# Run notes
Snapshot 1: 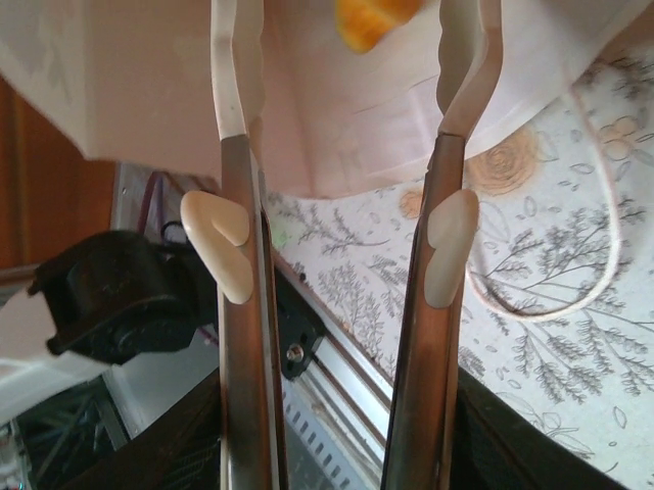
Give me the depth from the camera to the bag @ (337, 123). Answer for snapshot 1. 27.1 centimeters
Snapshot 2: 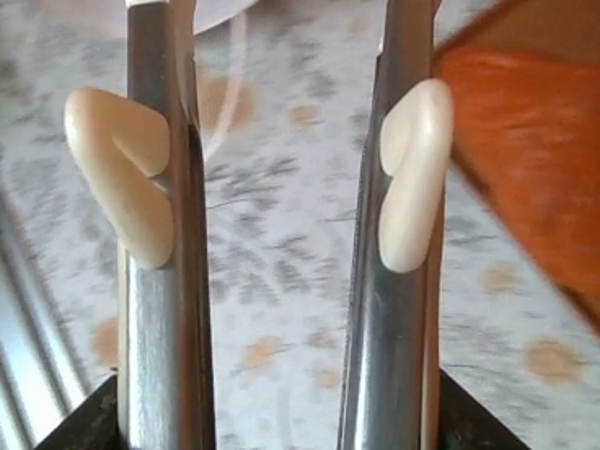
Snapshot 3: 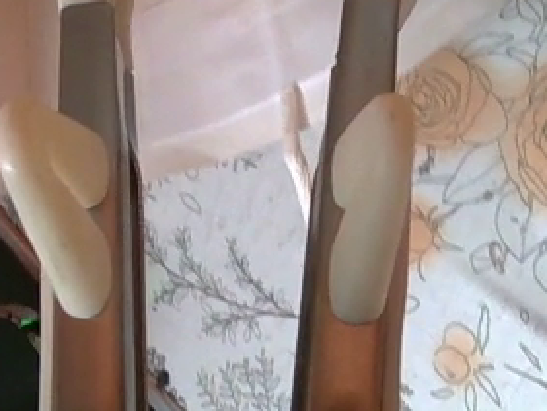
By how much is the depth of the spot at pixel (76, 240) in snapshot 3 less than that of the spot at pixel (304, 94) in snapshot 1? 20.5 centimeters
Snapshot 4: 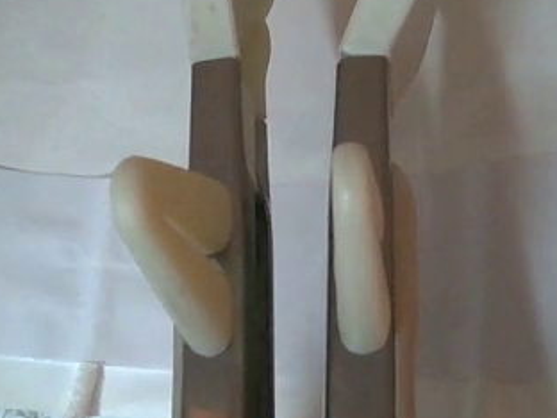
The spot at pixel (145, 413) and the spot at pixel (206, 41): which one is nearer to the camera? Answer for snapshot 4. The spot at pixel (206, 41)
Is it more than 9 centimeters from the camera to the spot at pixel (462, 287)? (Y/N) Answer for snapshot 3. Y
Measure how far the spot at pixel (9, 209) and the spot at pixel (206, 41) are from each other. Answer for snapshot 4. 12.1 centimeters
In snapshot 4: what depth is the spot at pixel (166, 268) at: 7.8 centimeters
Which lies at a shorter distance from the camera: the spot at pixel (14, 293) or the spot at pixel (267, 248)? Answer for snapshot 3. The spot at pixel (267, 248)
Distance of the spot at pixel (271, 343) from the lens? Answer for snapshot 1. 7.8 centimeters
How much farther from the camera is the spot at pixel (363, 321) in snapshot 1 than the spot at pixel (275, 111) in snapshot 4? 10.0 centimeters
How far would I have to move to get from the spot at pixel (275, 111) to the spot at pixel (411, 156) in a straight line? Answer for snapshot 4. 3.7 centimeters
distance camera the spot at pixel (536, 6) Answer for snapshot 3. 19.1 centimeters
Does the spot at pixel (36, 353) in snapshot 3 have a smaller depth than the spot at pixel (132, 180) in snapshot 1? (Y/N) Y
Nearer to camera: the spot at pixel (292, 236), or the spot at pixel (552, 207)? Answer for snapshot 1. The spot at pixel (552, 207)
